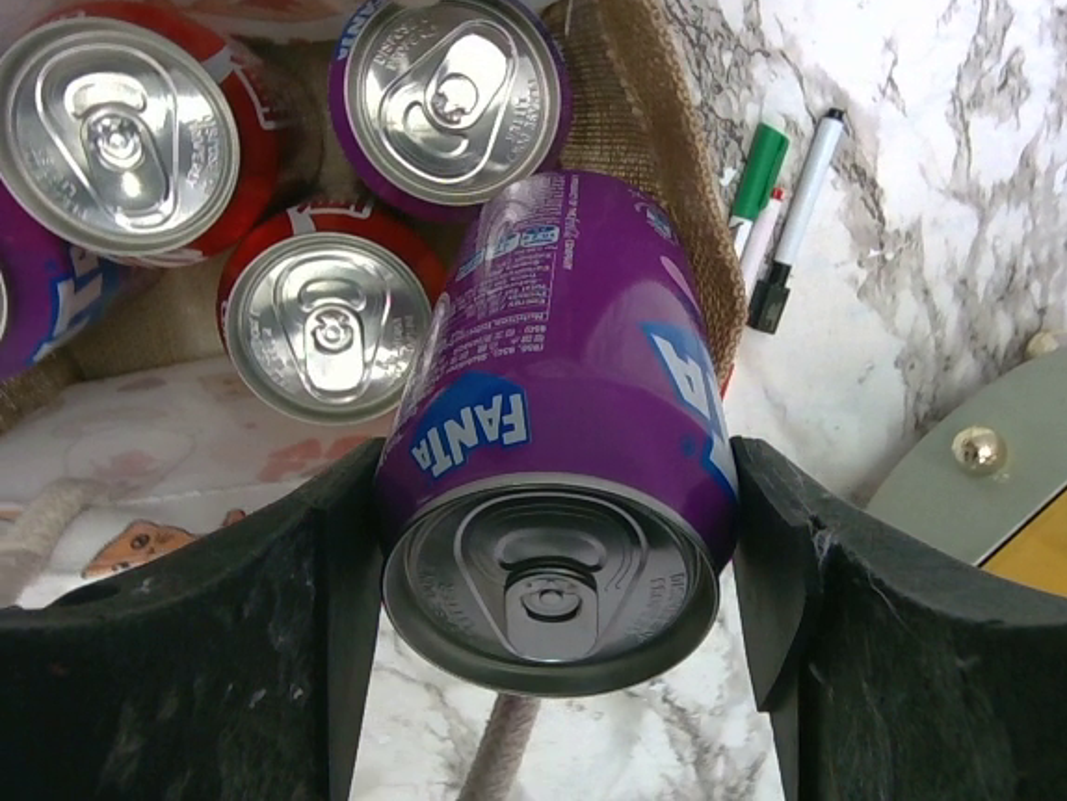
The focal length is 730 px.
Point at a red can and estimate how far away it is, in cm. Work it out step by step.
Location: (328, 288)
Opposite edges: (282, 409), (365, 198)
Size in pixels = sqrt((365 - 282)^2 + (409 - 198)^2) = 227 px
True size: about 6.2 cm
Distance from the camera = focal length * true size / size in pixels = 730 * 6.2 / 227 = 19.9 cm
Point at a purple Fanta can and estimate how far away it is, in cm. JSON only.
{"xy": [554, 476], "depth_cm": 10.4}
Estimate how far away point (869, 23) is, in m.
0.320
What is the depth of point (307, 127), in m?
0.237
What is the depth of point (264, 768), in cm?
8.1
